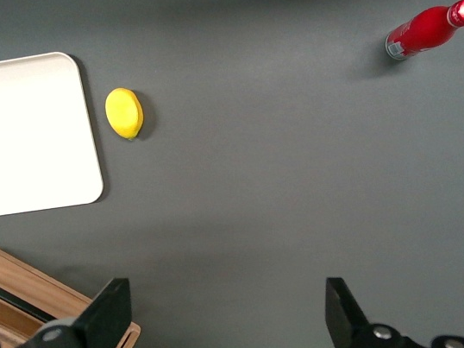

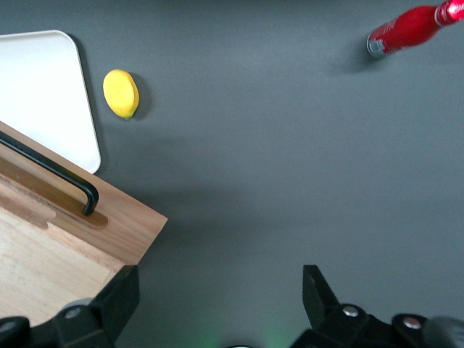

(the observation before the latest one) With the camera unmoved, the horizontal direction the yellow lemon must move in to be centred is right.
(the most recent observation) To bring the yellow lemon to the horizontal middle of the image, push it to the right.
